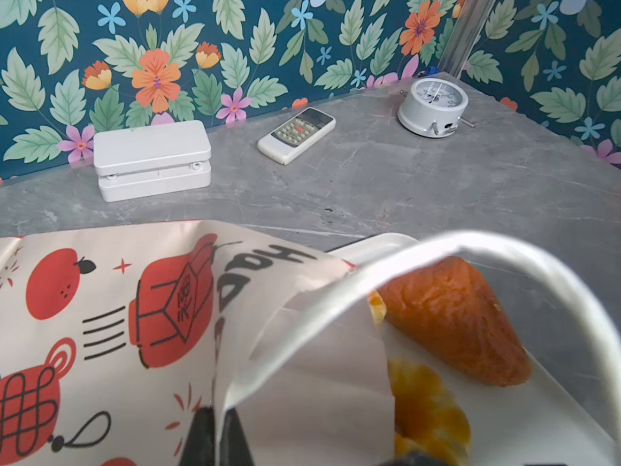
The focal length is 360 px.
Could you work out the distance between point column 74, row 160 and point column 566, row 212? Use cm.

~65.4 centimeters

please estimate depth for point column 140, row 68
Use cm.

~44.2 centimeters

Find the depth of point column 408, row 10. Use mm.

~668 millimeters

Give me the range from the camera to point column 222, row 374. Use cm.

~9.6 centimeters

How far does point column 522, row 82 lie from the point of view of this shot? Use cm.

~74.6 centimeters

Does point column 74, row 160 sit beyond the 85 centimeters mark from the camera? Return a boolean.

False

